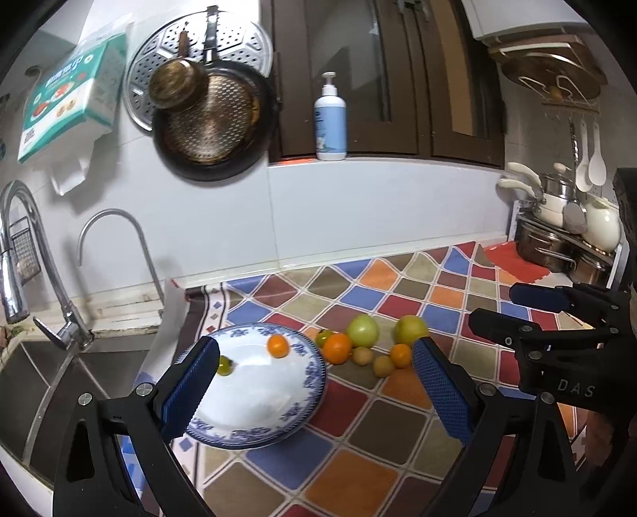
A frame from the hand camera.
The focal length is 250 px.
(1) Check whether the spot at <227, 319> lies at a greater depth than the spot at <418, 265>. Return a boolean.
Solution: false
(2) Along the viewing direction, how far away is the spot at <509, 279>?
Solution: 0.459 m
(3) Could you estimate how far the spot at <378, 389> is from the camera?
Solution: 0.272 m
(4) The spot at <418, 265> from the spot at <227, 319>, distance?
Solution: 0.423 m
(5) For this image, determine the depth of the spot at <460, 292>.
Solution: 0.446 m
